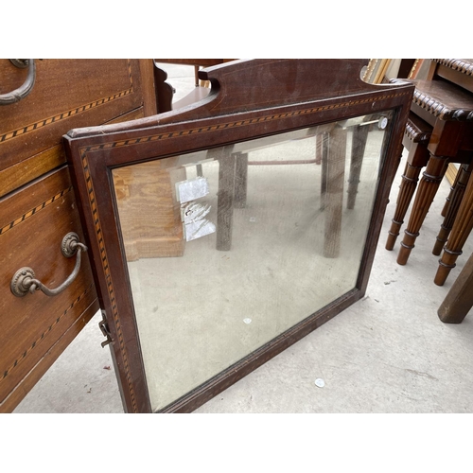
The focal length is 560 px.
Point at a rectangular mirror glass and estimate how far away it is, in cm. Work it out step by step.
Position in the image: (243, 242)
Edge pixels: (141, 336), (391, 114)
Size in the image = sqrt((391 - 141)^2 + (336 - 114)^2) = 334 px
Actual size: about 65.0 cm
Depth = focal length * actual size / size in the image = 560 * 65.0 / 334 = 109.0 cm
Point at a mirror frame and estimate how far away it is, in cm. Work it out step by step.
Position in the image: (209, 128)
Edge pixels: (104, 326), (337, 60)
Size in the image = sqrt((337 - 104)^2 + (326 - 60)^2) = 354 px
Actual size: about 56.7 cm
Depth = focal length * actual size / size in the image = 560 * 56.7 / 354 = 89.7 cm
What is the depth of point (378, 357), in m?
1.313
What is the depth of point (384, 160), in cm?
123.6
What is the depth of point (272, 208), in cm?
108.7
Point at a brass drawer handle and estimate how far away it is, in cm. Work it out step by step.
Position in the image: (33, 284)
Edge pixels: (14, 294), (84, 245)
Size in the image = sqrt((84 - 14)^2 + (294 - 245)^2) = 85 px
Actual size: about 11.2 cm
Depth = focal length * actual size / size in the image = 560 * 11.2 / 85 = 73.8 cm
